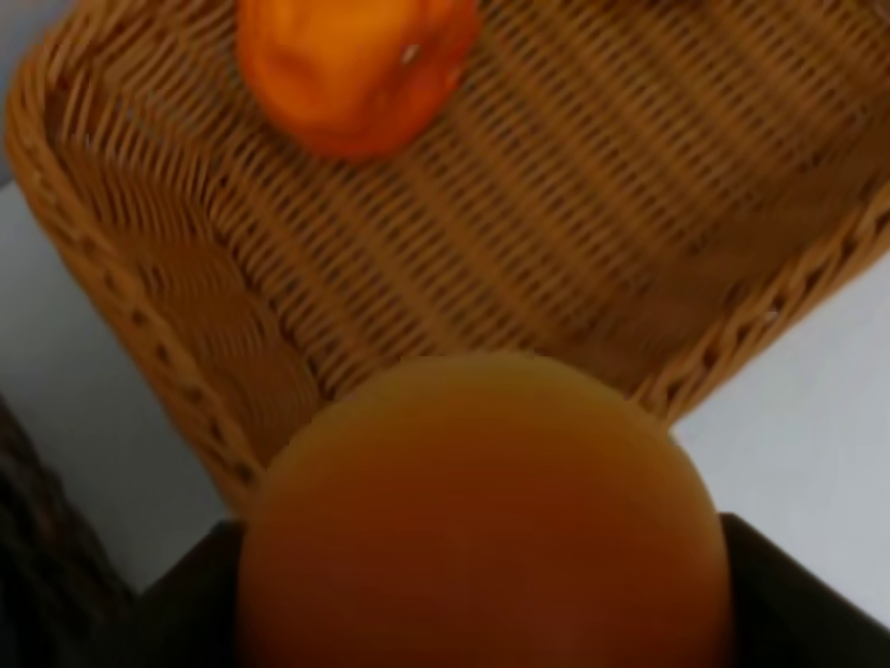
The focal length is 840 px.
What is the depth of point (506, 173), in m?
0.285
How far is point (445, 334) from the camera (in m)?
0.279
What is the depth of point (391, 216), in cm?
28.6
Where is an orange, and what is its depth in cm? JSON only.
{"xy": [355, 61], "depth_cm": 23.7}
